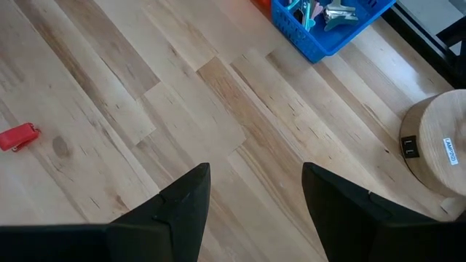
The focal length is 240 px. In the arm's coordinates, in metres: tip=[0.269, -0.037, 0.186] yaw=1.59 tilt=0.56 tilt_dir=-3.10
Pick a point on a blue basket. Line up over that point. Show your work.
Blue basket: at (331, 33)
Where the gripper would land: (247, 176)
Error right in the picture ≈ 0.124 m
Error up in the picture ≈ 0.208 m
Picture right, in the arm's axes = (cos(yaw), sin(yaw)) = (cos(1.59), sin(1.59)) = (-0.019, 1.000)
Picture up, in the arm's axes = (-sin(yaw), cos(yaw)) = (-1.000, -0.019)
Move = error right × picture right + error up × picture up = 0.124 × (-0.019, 1.000) + 0.208 × (-1.000, -0.019) = (-0.210, 0.120) m
New position = tip + move = (0.269, -0.037) + (-0.210, 0.120) = (0.059, 0.083) m
Distance to move = √((-0.210)² + 0.120²) = 0.242 m
Lined up before moving (within 0.02 m)? 0.242 ≥ 0.02, so no
